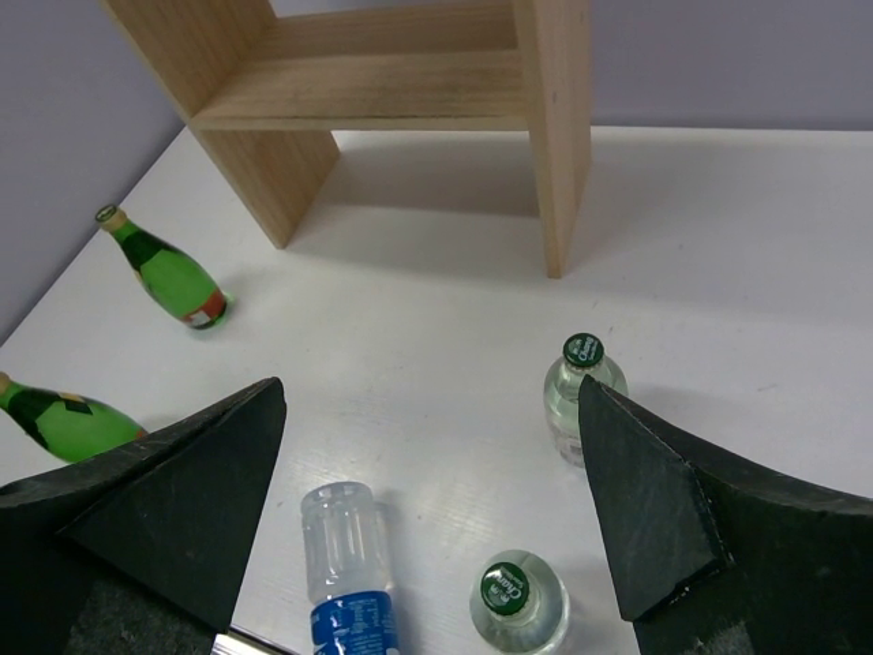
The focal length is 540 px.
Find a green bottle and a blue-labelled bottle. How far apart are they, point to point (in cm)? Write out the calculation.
Green bottle: pixel (178, 283), depth ≈ 63.4 cm
Blue-labelled bottle: pixel (347, 560), depth ≈ 43.8 cm
Gap across the image ≈ 33.9 cm
Depth gap = 63.4 − 43.8 = 19.6 cm
Straight-line distance = √(gap across the image² + depth gap²) = √(33.9² + 19.6²) = 39.2 cm
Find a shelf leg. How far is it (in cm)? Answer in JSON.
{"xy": [553, 33], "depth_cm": 42.0}
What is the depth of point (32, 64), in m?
0.772
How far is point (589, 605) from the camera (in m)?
0.425
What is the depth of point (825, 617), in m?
0.055
